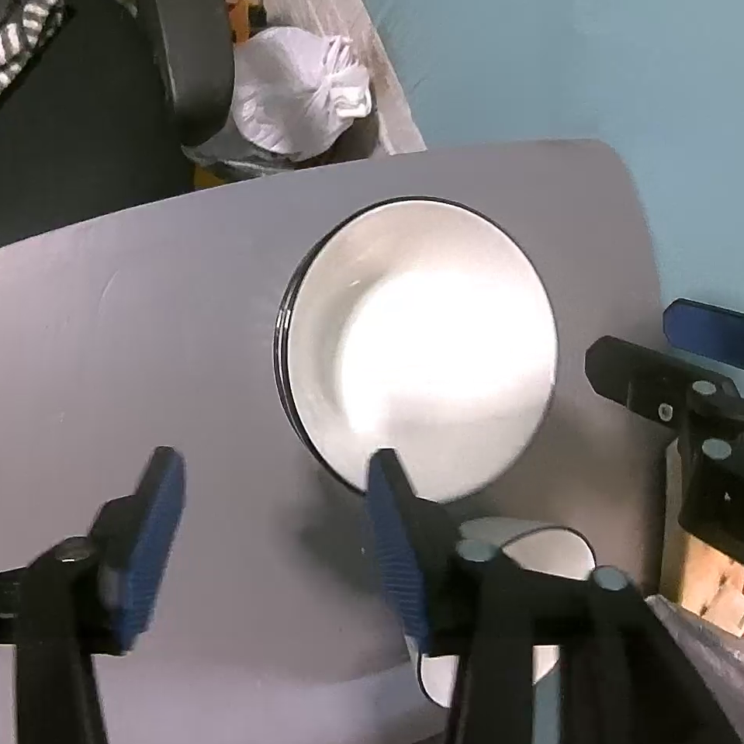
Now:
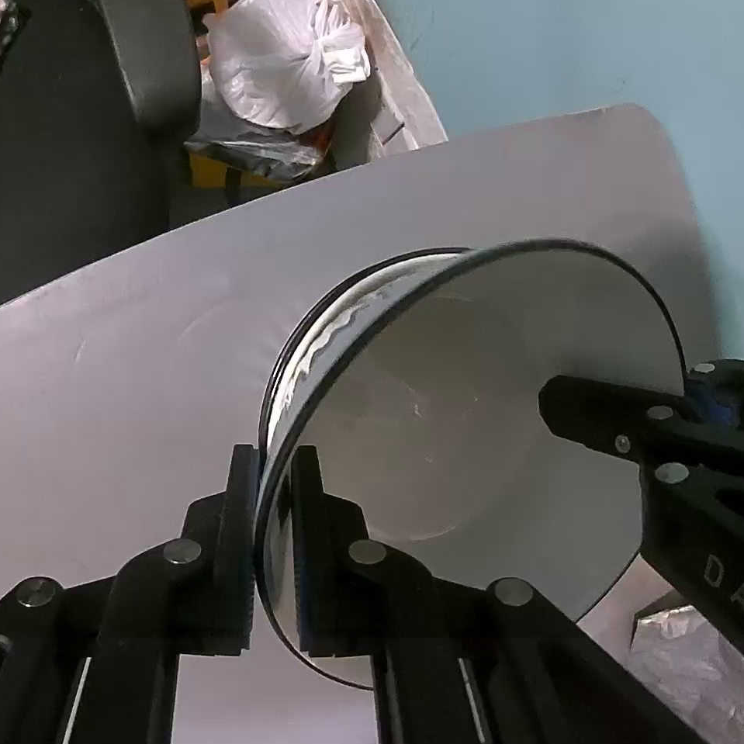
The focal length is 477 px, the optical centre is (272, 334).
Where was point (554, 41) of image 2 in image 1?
[538, 88]
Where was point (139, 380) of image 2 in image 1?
[160, 312]
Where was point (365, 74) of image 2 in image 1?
[366, 111]
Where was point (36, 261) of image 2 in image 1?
hidden
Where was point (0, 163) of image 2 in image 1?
[27, 144]
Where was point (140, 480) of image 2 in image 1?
[146, 405]
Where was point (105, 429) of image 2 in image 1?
[122, 353]
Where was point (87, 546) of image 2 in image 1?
[84, 468]
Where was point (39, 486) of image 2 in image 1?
[49, 403]
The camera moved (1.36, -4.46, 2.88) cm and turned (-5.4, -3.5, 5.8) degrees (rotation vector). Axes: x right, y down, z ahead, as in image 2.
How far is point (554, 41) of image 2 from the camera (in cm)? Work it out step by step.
In image 1: (538, 88)
Lens distortion: too large to triangulate
Estimated depth ≈ 25.4 cm
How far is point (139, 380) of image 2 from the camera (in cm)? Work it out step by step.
In image 1: (160, 312)
Lens distortion: small
With the camera's turn undone = (160, 312) rotated by (5.4, 3.5, -5.8) degrees = (186, 277)
Parallax in y = 277 - 380 = -103 px
Pixels from centre = 277 - 334 = -57 px
Depth = (focal length × move down - pixels from centre × move ahead) / parallax = (477 × (-4.46) - (-57) × 2.88) / (-103) = (-2127.42 - (-164.16)) / (-103) = -1963.26 / (-103) = 19.1 cm
